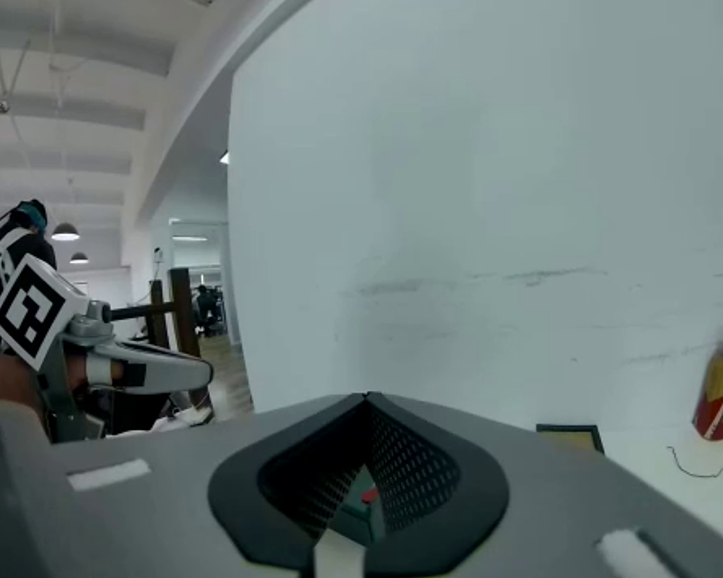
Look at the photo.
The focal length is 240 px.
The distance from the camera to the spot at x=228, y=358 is 338.1 cm.
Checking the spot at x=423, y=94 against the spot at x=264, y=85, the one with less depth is the spot at x=423, y=94.
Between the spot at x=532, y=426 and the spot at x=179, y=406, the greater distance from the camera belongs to the spot at x=179, y=406.
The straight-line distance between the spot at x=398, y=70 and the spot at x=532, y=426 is 77.5 cm.
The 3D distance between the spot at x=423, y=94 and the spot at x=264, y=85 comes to 68.4 cm.
